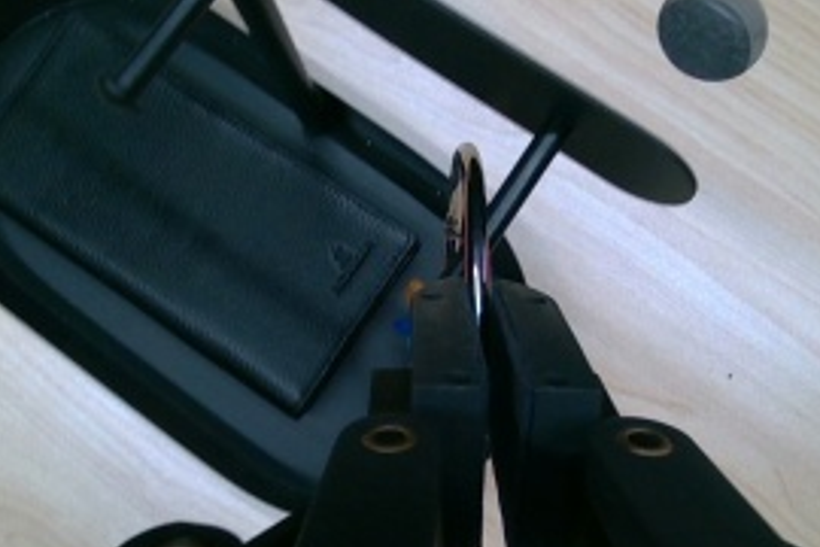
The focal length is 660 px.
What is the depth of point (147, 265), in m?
0.298
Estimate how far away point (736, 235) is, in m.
0.296
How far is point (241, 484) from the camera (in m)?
0.296
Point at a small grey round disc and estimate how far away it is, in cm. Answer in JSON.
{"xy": [712, 28], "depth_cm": 30.1}
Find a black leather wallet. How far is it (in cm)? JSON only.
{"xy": [192, 189], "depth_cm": 30.3}
